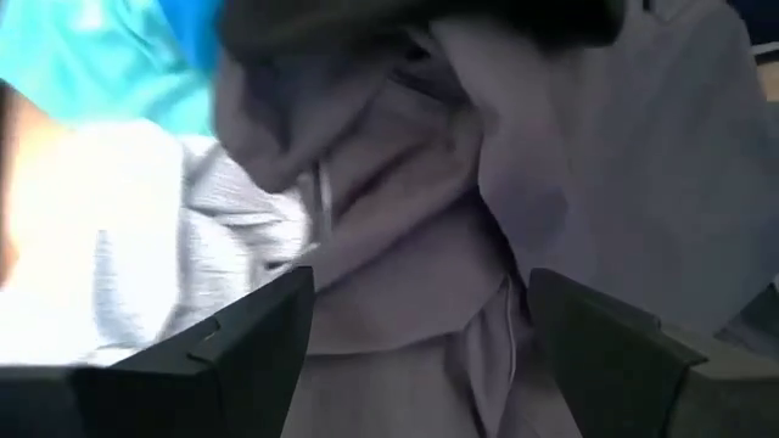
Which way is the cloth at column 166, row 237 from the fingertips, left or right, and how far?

5.2 in left, more or less.

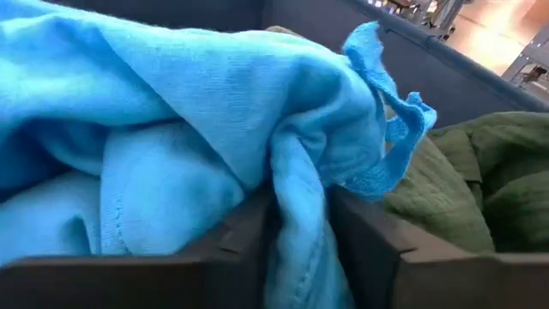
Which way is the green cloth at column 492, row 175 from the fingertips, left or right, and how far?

4.5 in right, more or less.

